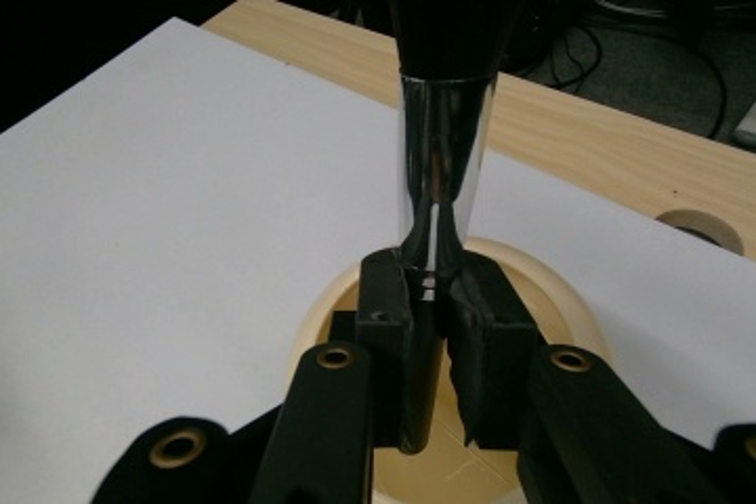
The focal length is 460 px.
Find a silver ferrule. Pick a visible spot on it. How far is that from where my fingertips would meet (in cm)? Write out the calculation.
Where the fingertips would meet: at (415, 278), depth ≈ 11.2 cm
Silver ferrule: at (444, 106), depth ≈ 7.1 cm
Ahead = object depth - fingertip depth = 7.1 - 11.2 = -4.1 cm
Right of the fingertips ≈ 0.1 cm
Down from the fingertips ≈ -2.9 cm
Distance = √(ahead² + right² + down²) = √((-4.1)² + 0.1² + (-2.9)²) = 5.0 cm
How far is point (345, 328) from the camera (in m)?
0.09
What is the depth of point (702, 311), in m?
0.22
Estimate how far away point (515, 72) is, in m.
1.32
